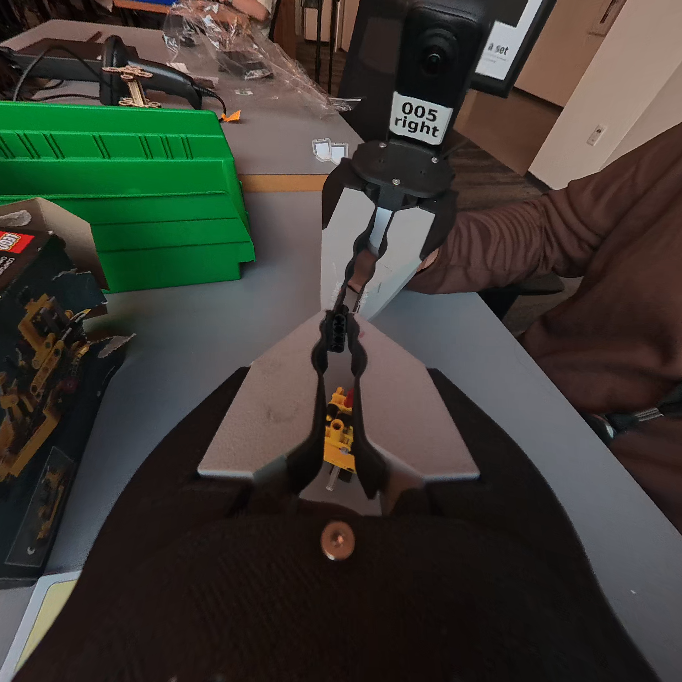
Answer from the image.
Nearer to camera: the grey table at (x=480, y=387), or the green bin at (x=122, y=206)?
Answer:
The green bin
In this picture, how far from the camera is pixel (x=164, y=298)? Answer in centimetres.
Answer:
28.7 cm
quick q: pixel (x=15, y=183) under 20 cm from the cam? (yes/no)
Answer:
No
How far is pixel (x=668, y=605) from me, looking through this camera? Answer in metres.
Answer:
0.177 m
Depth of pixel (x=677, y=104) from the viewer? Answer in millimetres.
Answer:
1768 mm
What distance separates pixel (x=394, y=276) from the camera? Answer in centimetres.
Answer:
16.5 cm
